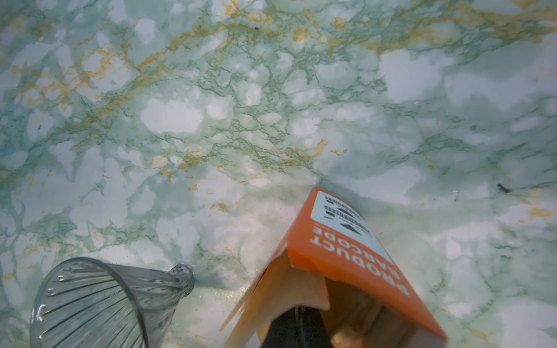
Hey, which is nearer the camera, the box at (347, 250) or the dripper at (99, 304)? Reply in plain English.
Looks like the box.

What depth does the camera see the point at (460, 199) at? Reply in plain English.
15.0 cm.

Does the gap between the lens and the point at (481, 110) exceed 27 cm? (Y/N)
N

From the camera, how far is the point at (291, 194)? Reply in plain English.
About 18.3 cm from the camera.

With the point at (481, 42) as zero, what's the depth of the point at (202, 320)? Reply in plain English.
Just about 5.6 cm.

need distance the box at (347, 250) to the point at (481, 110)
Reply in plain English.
16.0 cm or so.

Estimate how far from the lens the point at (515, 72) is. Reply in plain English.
Looks like 14.3 cm.

